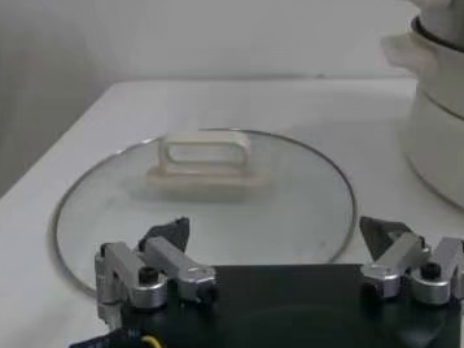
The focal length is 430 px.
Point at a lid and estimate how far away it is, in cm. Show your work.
Pixel: (263, 194)
Edge pixels: (54, 222), (350, 185)
Apparent size = √((350 − 54)² + (222 − 185)²) = 298 px
True size ≈ 28.5 cm
Distance = focal length × true size / apparent size = 430 × 28.5 / 298 = 41.1 cm
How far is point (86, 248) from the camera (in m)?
0.356
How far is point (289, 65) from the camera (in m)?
0.723
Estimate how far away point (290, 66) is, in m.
0.724
